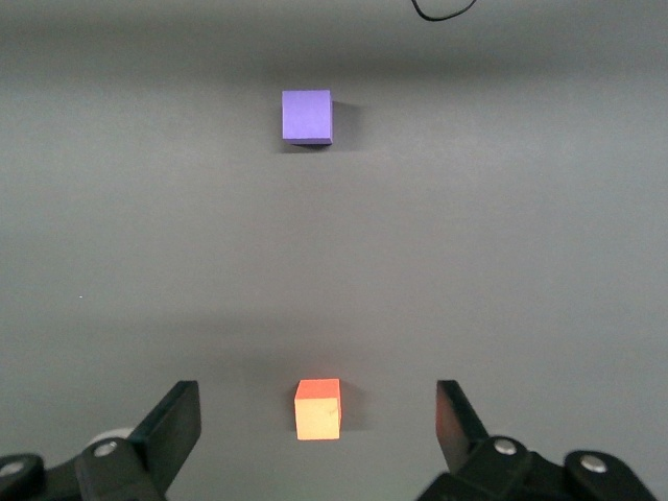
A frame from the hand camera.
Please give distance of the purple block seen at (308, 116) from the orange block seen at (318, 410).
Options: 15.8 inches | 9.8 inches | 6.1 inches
15.8 inches

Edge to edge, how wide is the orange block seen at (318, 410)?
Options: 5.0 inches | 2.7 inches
2.7 inches

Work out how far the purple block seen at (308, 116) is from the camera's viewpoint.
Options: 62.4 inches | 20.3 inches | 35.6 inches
20.3 inches

